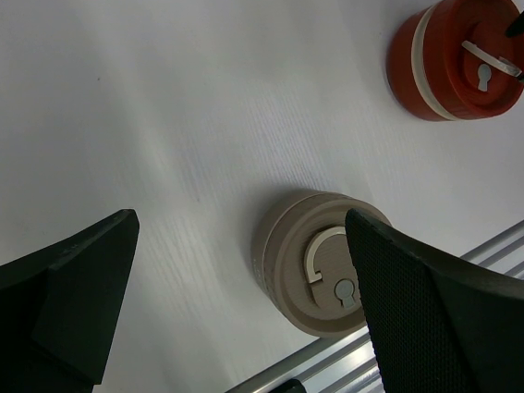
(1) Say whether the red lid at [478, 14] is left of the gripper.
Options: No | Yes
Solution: No
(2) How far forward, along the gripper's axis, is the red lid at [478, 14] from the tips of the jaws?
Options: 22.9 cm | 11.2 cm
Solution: 22.9 cm
